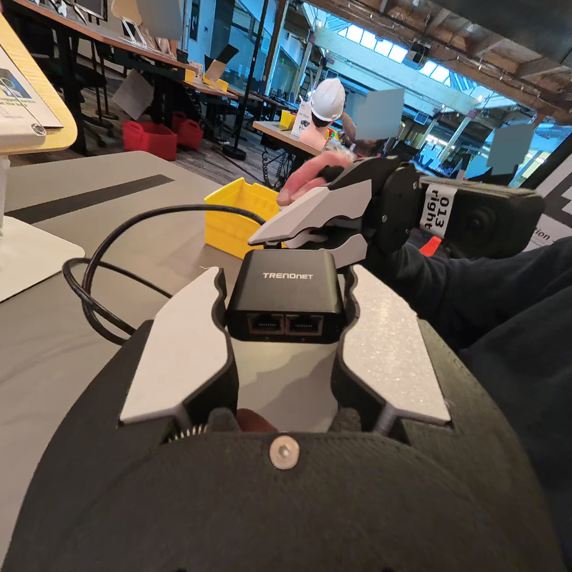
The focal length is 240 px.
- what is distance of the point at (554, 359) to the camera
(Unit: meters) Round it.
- I'd estimate 0.24 m.
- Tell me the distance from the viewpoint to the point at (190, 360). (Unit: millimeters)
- I'd say 73 mm.
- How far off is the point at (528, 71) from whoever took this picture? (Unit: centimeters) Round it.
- Estimated at 467 cm.
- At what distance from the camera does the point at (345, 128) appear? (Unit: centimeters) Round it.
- Its depth is about 236 cm.
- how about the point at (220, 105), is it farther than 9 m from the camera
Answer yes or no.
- No.
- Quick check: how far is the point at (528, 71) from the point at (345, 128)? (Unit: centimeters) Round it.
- Roughly 542 cm in a straight line.
